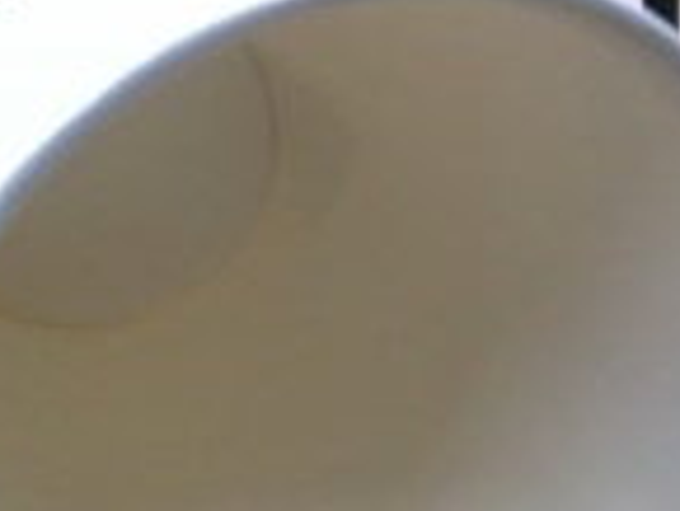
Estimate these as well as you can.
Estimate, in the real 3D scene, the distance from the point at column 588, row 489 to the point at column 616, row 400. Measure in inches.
About 0.3 in.

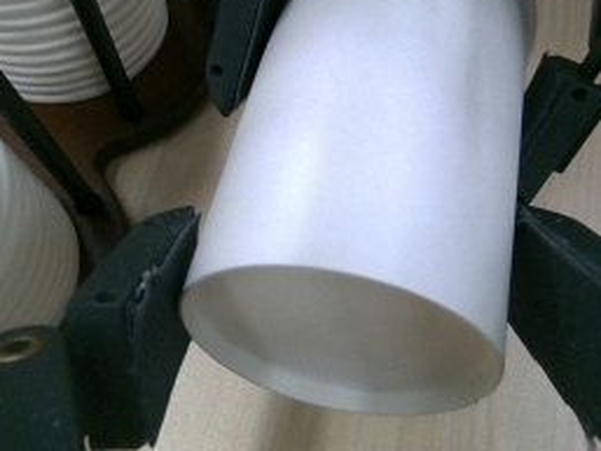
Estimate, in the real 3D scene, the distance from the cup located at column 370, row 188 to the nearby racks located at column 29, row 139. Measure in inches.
About 4.0 in.

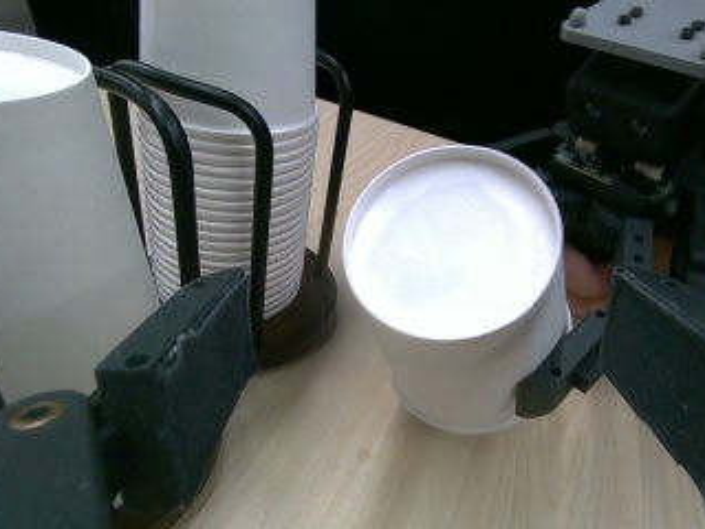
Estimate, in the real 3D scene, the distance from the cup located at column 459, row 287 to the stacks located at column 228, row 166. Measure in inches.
About 4.4 in.

